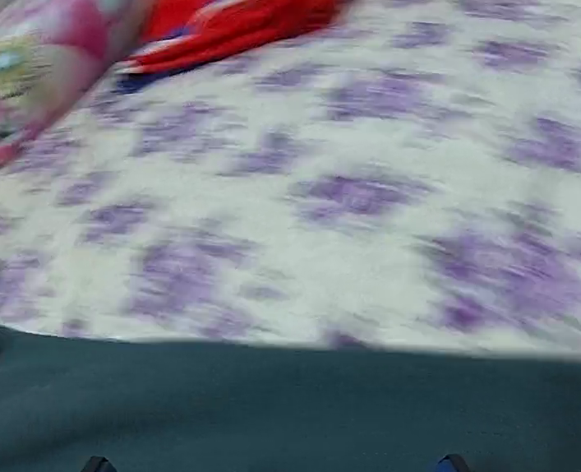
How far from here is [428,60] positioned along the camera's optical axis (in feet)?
1.062

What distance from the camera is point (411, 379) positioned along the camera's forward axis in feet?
0.534

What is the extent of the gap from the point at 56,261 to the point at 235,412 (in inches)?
7.80

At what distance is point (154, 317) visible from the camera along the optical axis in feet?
0.779

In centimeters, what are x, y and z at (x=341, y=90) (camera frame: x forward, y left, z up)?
(32.9, -3.4, 9.8)

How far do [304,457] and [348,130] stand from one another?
193mm

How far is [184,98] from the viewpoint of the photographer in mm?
414

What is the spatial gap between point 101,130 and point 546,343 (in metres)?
0.409

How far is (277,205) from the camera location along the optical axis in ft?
0.853

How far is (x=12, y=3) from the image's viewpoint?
2.540 feet

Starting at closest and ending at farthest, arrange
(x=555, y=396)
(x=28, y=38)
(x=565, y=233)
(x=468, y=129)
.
1. (x=555, y=396)
2. (x=565, y=233)
3. (x=468, y=129)
4. (x=28, y=38)

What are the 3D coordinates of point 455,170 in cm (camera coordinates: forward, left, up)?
(23.7, -8.0, 3.4)

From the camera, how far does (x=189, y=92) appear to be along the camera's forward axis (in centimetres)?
42.4

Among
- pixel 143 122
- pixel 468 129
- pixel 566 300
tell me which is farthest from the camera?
pixel 143 122

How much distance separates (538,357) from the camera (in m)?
0.157

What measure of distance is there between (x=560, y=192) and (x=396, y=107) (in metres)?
0.115

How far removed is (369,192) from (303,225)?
36 millimetres

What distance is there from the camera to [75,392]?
200 mm

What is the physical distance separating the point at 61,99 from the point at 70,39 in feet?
0.243

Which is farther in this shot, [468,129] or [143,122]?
[143,122]

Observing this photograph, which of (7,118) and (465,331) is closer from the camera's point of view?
(465,331)

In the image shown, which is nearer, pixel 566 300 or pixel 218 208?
pixel 566 300

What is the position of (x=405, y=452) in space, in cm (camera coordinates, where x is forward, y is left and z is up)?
(14.3, -3.6, -6.6)
